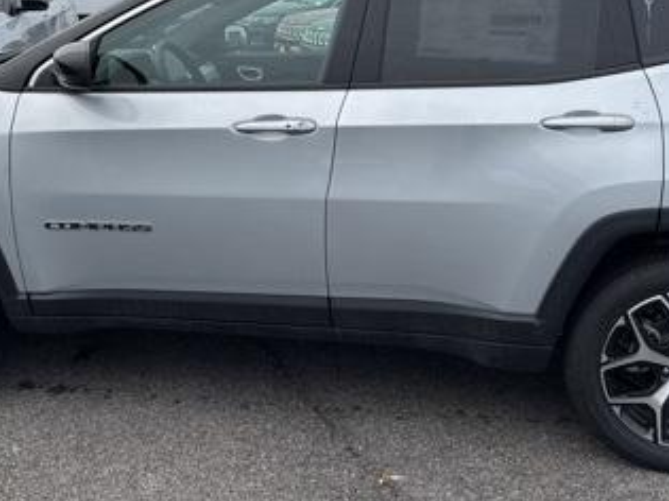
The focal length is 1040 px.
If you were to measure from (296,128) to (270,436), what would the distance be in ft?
3.78

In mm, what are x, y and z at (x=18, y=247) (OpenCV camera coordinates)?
(-1181, -13, 3896)

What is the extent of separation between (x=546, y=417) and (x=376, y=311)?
2.91 ft

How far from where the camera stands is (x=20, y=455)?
373cm

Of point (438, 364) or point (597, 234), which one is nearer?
point (597, 234)

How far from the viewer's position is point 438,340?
3.75 metres

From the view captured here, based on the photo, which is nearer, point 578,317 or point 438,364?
point 578,317

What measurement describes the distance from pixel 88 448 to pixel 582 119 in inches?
81.8

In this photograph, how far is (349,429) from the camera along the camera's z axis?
13.1 ft

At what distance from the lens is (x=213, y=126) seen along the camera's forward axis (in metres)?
3.65

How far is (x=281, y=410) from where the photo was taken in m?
4.12

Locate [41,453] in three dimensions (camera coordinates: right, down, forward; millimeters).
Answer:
(-1034, 711, 3745)

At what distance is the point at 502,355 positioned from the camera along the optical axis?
146 inches

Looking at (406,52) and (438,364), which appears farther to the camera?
(438,364)

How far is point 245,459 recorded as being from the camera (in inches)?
147

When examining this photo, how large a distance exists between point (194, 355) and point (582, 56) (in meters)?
2.15

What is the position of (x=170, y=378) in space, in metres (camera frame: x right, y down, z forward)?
(-0.68, 0.53, 4.38)

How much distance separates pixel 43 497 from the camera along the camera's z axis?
3461 millimetres

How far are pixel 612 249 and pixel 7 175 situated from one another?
219cm

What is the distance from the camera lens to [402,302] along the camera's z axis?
147 inches

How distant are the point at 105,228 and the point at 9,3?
19.7 feet
